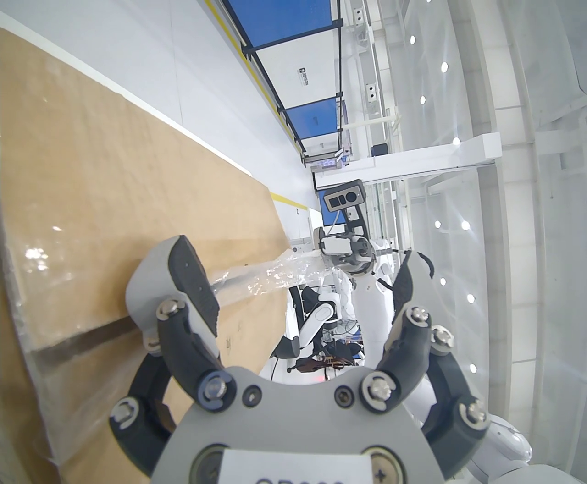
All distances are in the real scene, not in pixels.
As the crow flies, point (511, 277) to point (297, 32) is 6.12m.
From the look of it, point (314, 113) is 4.18m from the camera.
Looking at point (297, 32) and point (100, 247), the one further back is point (297, 32).
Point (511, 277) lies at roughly 4.60m from the camera.
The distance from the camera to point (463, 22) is 4.71m.
